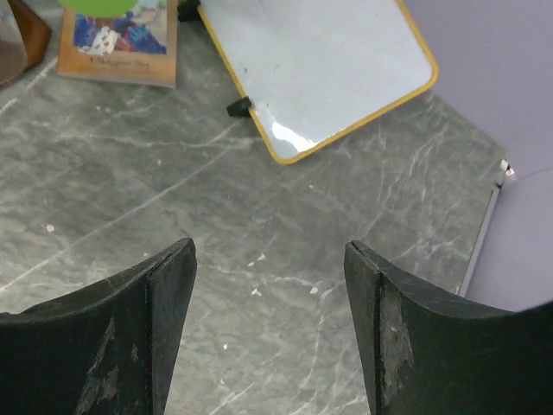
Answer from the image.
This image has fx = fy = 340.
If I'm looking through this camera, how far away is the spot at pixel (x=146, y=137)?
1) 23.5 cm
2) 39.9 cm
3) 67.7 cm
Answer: 2
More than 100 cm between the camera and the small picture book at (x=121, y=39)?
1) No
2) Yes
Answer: 1
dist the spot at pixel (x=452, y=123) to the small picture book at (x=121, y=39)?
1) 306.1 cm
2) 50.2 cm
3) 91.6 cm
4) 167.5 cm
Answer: 2
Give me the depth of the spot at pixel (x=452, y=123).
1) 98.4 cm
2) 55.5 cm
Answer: 2
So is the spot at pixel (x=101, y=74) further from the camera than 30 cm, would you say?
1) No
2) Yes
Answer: 2
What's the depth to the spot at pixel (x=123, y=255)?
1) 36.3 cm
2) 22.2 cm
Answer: 1
